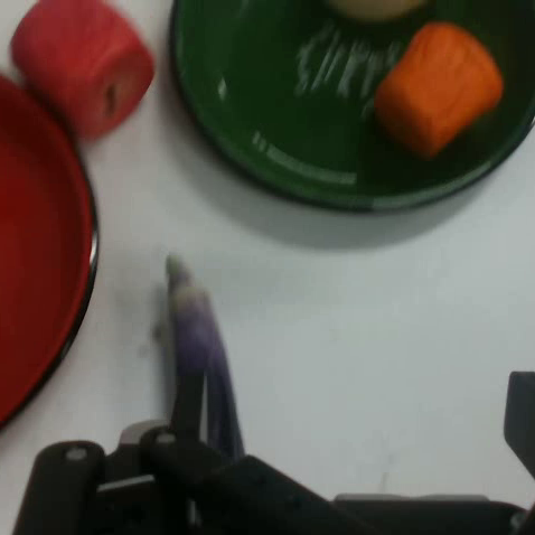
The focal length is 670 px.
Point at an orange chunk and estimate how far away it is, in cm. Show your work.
Position in the image: (439, 83)
Opposite edges: (398, 61), (478, 117)
Span in pixels = sqrt((478 - 398)^2 + (117 - 61)^2) = 98 px
Physical span ≈ 5.3 cm
Distance = focal length * physical span / span in pixels = 670 * 5.3 / 98 = 36.2 cm
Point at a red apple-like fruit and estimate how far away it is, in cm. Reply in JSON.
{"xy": [84, 62], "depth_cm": 36.9}
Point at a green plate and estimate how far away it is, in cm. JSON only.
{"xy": [329, 124], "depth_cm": 42.2}
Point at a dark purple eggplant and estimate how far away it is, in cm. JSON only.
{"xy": [199, 335], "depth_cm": 35.1}
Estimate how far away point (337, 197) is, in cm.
37.6
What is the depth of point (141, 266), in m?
0.396
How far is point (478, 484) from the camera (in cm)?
35.7
